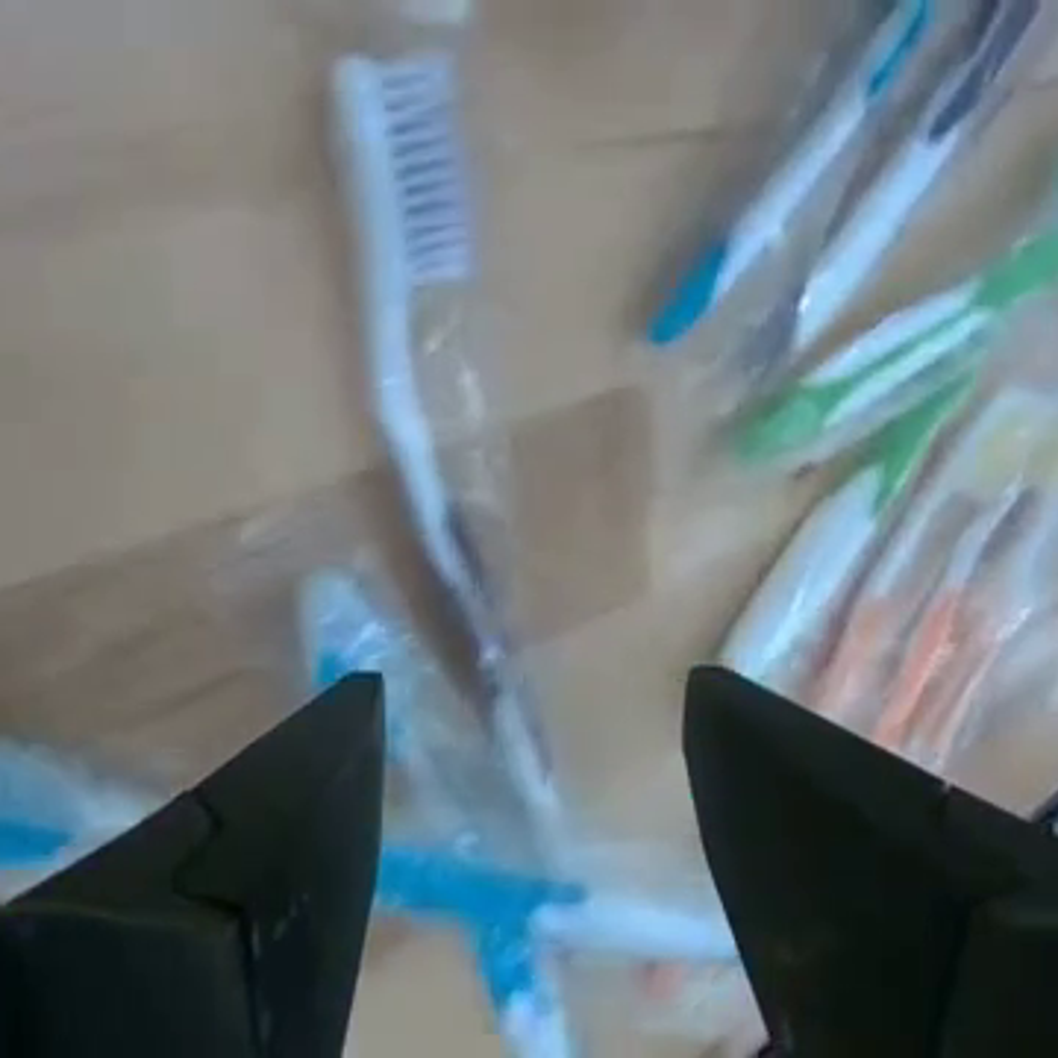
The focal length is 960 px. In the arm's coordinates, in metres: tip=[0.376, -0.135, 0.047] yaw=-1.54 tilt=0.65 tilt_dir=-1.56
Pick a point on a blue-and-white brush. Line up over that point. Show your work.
Blue-and-white brush: at (430, 512)
Going straight down, the gripper lands at: (312, 561)
Offset right in the picture ≈ 0.021 m
Offset up in the picture ≈ 0.003 m
Picture right, in the arm's axes = (cos(yaw), sin(yaw)) = (cos(-1.54), sin(-1.54)) = (0.031, -1.000)
Picture up, in the arm's axes = (-sin(yaw), cos(yaw)) = (1.000, 0.031)
Move = offset right * picture right + offset up * picture up = 0.021 * (0.031, -1.000) + 0.003 * (1.000, 0.031) = (0.004, -0.021) m
Target = tip + move = (0.376, -0.135) + (0.004, -0.021) = (0.380, -0.156) m
Length of the move = sqrt(0.004^2 + (-0.021)^2) = 0.021 m
Lined up before moving (within 0.02 m)? 0.021 >= 0.02, so no
